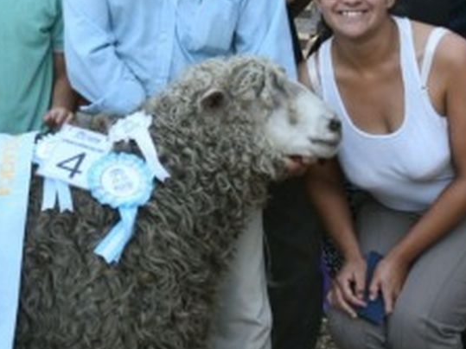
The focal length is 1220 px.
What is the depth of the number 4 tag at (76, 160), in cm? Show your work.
Opposite edges: (38, 138), (103, 157)
True span ≈ 22.0 cm
Span in pixels = √((103 − 38)² + (157 − 138)²) = 68 px
Depth = focal length × true span ÷ span in pixels = 1220 × 22.0 ÷ 68 = 394.7 cm
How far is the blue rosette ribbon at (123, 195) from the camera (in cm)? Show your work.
Opposite edges: (141, 158), (95, 254)
True span ≈ 34.4 cm
Span in pixels = √((141 − 95)² + (254 − 158)²) = 106 px
Depth = focal length × true span ÷ span in pixels = 1220 × 34.4 ÷ 106 = 395.9 cm
